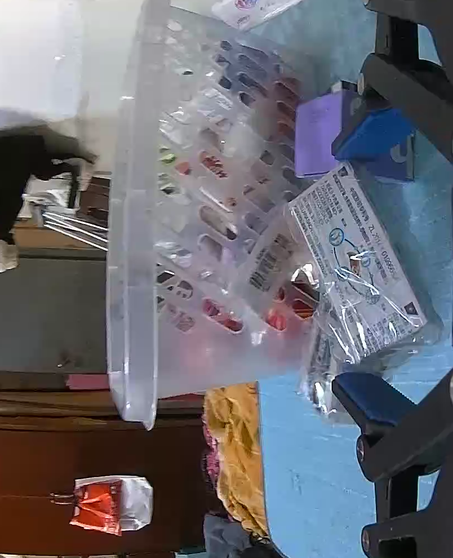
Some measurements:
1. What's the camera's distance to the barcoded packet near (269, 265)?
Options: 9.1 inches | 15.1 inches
9.1 inches
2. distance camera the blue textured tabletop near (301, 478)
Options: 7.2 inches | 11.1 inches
11.1 inches
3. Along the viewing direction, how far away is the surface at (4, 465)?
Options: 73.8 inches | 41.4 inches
73.8 inches
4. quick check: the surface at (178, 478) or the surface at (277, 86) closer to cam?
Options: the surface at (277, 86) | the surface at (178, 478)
the surface at (277, 86)
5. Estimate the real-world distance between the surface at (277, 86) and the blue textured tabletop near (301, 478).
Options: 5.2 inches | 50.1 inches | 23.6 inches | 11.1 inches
11.1 inches
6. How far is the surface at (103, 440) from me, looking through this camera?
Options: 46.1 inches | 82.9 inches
82.9 inches
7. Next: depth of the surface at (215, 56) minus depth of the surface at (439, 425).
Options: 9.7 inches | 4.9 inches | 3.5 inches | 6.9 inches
6.9 inches
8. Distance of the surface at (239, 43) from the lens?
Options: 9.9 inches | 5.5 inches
9.9 inches
